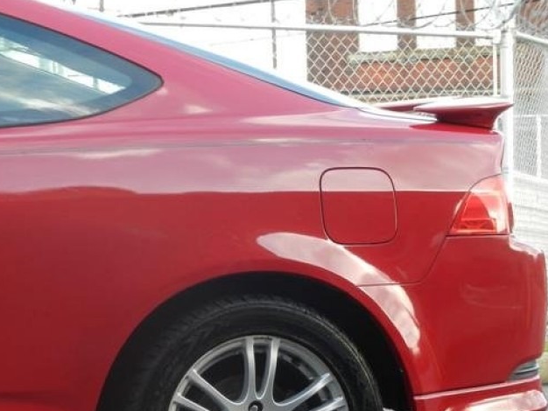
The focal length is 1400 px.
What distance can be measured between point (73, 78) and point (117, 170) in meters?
0.32

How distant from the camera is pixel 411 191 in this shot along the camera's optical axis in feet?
12.5

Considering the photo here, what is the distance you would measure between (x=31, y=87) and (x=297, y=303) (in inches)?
35.8

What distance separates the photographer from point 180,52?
384cm

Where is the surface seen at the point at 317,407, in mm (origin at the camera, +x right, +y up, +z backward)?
(115, -537, -3714)

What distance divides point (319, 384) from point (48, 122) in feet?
3.25

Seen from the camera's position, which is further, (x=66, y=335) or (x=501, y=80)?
(x=501, y=80)

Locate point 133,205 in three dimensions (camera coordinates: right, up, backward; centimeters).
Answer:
(-36, 0, -358)

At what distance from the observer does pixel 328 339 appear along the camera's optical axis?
12.2 feet

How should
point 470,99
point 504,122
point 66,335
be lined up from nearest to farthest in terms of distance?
point 66,335, point 470,99, point 504,122

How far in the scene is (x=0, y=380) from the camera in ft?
11.5

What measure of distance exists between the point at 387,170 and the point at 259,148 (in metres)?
0.36

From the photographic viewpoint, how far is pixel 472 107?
158 inches

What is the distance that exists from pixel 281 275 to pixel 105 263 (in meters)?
0.48

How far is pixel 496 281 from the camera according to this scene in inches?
153

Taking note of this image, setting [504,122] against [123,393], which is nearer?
[123,393]

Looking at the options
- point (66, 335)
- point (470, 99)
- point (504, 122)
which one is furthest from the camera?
point (504, 122)

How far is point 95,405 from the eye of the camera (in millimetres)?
3561

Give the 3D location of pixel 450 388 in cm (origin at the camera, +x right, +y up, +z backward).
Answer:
(48, -50, -383)

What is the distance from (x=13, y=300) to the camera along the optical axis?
3.49 meters

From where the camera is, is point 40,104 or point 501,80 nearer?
point 40,104

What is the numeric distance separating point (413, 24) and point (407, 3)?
4381 mm

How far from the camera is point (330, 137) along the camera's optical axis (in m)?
3.80
